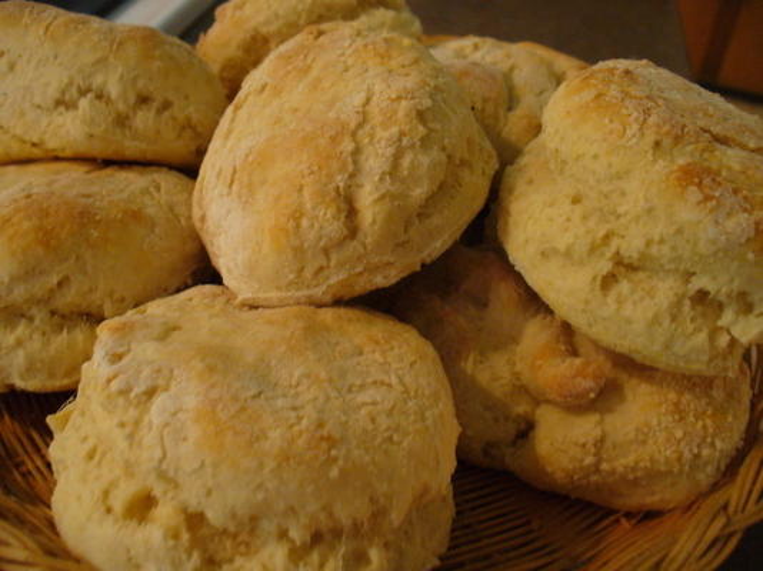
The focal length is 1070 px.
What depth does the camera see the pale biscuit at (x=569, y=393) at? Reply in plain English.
It's 21.4 cm away.
